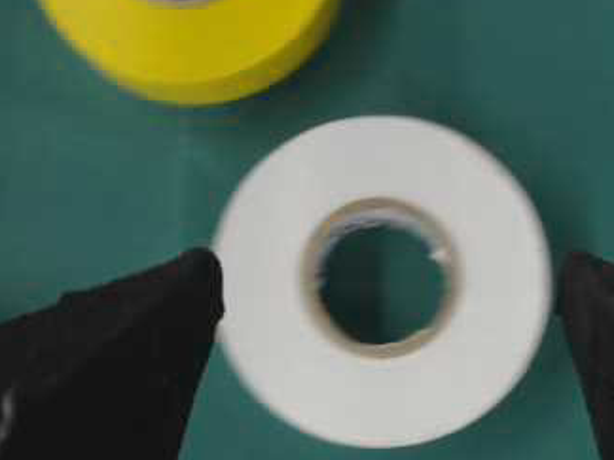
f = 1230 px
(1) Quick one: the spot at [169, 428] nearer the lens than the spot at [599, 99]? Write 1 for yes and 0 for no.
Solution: 1
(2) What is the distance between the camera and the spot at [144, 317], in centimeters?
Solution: 12.4 cm.
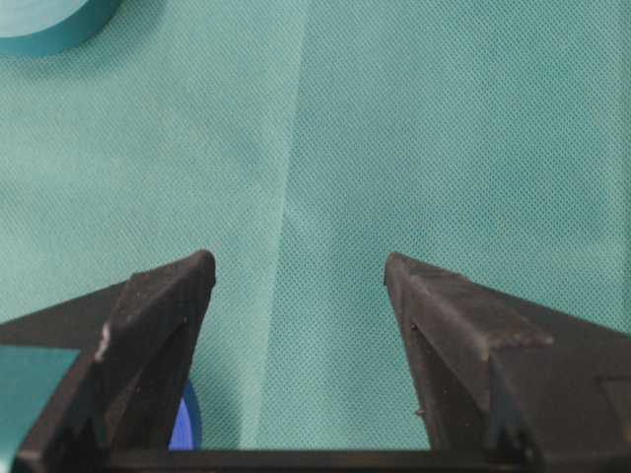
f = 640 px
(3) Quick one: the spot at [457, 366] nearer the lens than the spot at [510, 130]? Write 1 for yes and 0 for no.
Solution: 1
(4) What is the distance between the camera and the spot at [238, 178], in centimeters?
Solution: 22.2 cm.
